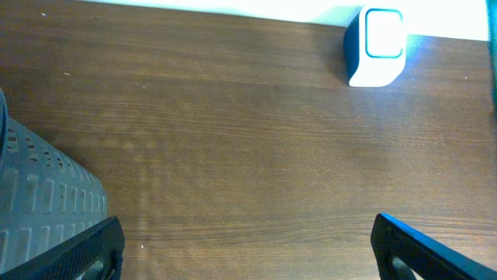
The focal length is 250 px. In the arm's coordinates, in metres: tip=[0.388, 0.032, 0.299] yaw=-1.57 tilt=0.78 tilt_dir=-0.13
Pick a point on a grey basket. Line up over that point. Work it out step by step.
Grey basket: at (52, 193)
Spot straight below the gripper: (222, 223)
Offset right in the picture ≈ -0.144 m
Offset up in the picture ≈ 0.023 m
Picture right, in the arm's axes = (cos(yaw), sin(yaw)) = (cos(-1.57), sin(-1.57)) = (0.001, -1.000)
Picture up, in the arm's axes = (-sin(yaw), cos(yaw)) = (1.000, 0.001)
Move = offset right · picture right + offset up · picture up = -0.144 · (0.001, -1.000) + 0.023 · (1.000, 0.001) = (0.023, 0.144) m
Goal = tip + move = (0.388, 0.032) + (0.023, 0.144) = (0.411, 0.176) m
Distance to move = √(0.023² + 0.144²) = 0.146 m
Lined up before moving (within 0.02 m)? 0.146 ≥ 0.02, so no
